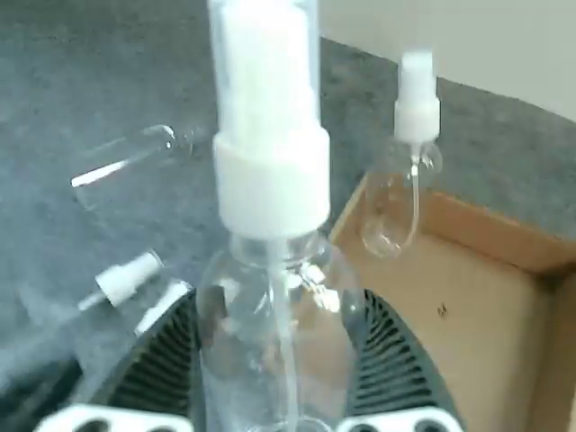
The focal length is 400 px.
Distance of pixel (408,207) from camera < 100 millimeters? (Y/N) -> N
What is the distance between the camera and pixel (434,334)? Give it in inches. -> That's 10.3 inches.
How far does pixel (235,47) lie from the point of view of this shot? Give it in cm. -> Close to 6.8 centimeters.
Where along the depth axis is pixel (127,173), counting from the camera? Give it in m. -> The depth is 0.340 meters.
